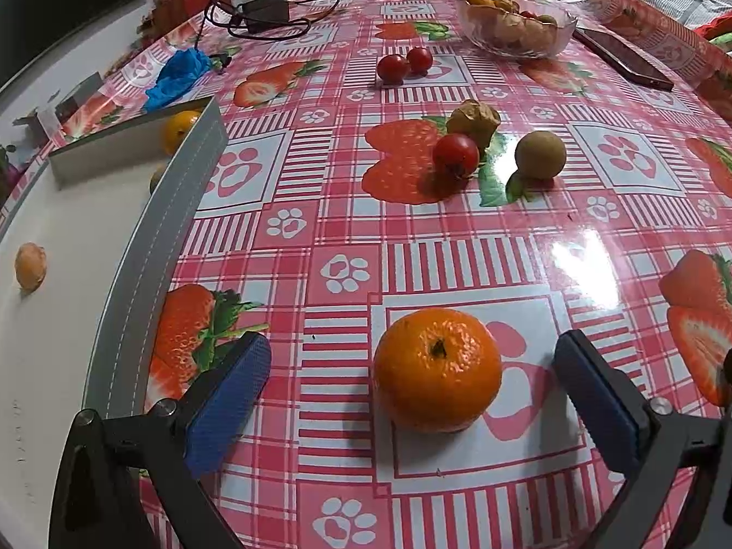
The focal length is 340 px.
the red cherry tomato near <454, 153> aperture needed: 22 mm
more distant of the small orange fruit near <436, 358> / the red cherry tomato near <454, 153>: The red cherry tomato
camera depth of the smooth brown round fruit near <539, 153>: 152 mm
